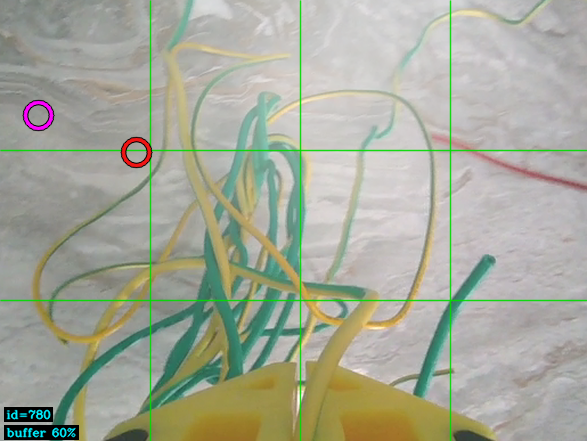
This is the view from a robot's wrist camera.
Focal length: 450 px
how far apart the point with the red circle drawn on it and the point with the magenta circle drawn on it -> My estimate is 33 mm.
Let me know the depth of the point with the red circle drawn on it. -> The point with the red circle drawn on it sits about 162 mm away.
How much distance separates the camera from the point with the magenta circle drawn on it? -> Roughly 149 mm from the viewpoint.
